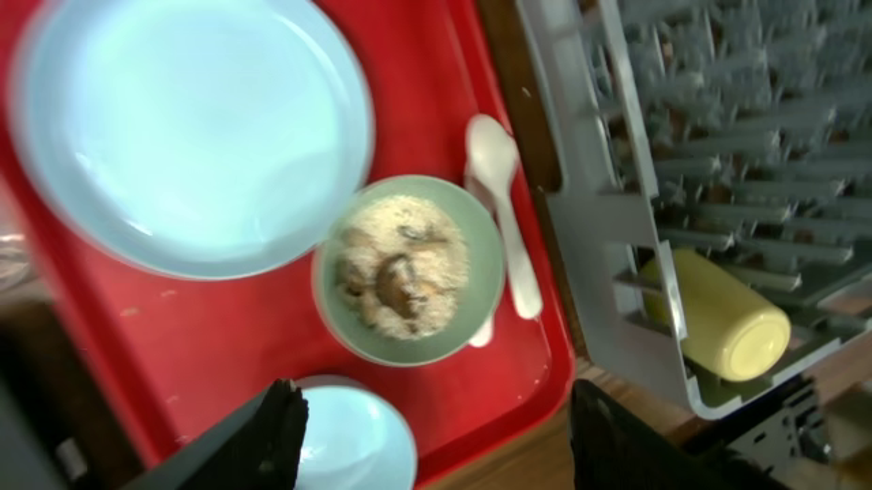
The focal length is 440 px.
The separation between the fingertips and the red plastic serving tray at <188, 342> measures 0.249 m.
Moving straight along its axis, the tool tip reaches the level of the pale green round bowl at <388, 351> after 0.158 m.
Measured left/right from the fingertips, the pale green round bowl at <388, 351> sits 0.031 m left.
